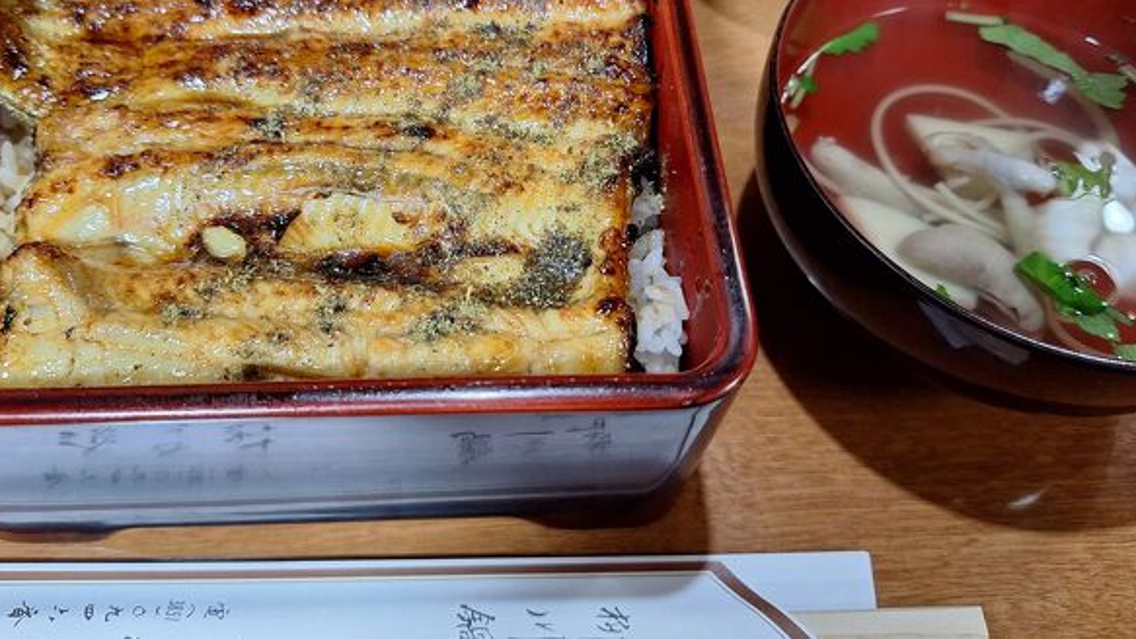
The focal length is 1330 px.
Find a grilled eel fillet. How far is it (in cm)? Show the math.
Pixel: (312, 160)
Edge pixels: (26, 195), (645, 143)
Span in pixels = √((645 − 26)² + (195 − 143)²) = 621 px
Actual span ≈ 11.8 cm
Depth = focal length × actual span ÷ span in pixels = 1330 × 11.8 ÷ 621 = 25.3 cm
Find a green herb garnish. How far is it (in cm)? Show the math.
Pixel: (1059, 63)
Edge pixels: (984, 26), (1123, 98)
Span in pixels = √((1123 − 984)² + (98 − 26)²) = 157 px
Actual span ≈ 3.3 cm
Depth = focal length × actual span ÷ span in pixels = 1330 × 3.3 ÷ 157 = 28.0 cm
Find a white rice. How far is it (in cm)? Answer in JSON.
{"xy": [6, 193], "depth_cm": 26.4}
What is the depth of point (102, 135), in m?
0.254
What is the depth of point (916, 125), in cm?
26.9
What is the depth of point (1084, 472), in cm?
25.2
